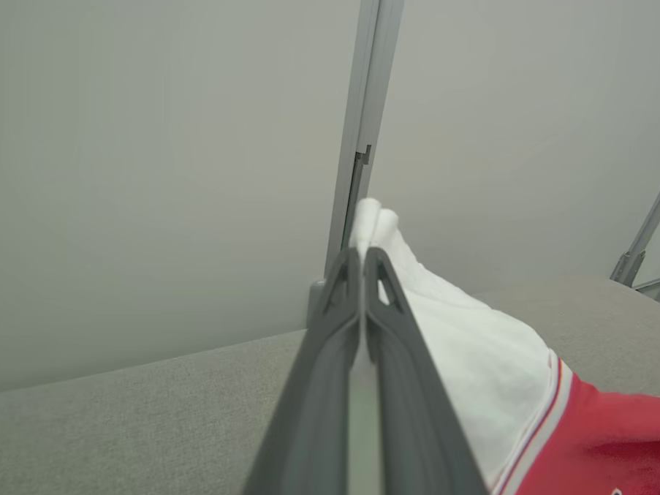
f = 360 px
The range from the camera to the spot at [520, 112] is 27.0 inches.
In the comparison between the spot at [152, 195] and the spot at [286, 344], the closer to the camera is the spot at [286, 344].
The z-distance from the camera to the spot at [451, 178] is 27.9 inches.
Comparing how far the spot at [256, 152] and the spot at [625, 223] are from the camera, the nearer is the spot at [256, 152].
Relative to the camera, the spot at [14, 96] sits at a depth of 16.1 inches.
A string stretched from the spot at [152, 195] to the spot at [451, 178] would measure 20.9 inches.
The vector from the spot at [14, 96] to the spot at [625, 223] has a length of 57.4 inches.
